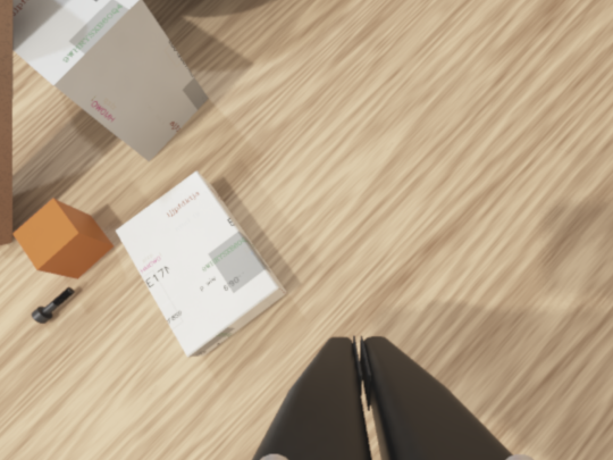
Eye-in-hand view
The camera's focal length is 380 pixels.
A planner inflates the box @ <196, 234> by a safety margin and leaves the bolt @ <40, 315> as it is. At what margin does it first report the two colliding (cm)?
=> 4 cm
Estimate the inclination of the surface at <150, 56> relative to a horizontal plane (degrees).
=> 90°
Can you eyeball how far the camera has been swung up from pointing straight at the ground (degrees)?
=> 20°
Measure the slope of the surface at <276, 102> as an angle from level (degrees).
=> 0°
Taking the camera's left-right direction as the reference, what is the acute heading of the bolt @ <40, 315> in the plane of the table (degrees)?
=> 41°
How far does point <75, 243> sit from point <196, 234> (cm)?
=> 7 cm
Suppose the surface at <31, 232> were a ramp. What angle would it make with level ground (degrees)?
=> 0°
